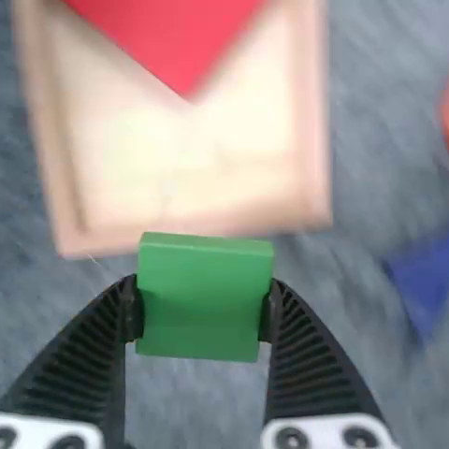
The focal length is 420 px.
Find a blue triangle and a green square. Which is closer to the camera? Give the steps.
Blue triangle: pixel (425, 271), depth ≈ 20.4 cm
Green square: pixel (204, 285), depth ≈ 12.1 cm
Depths: 12.1 < 20.4
Closer to the camera: green square
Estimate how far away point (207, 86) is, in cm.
18.4
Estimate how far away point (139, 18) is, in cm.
17.7
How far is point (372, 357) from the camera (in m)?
0.214
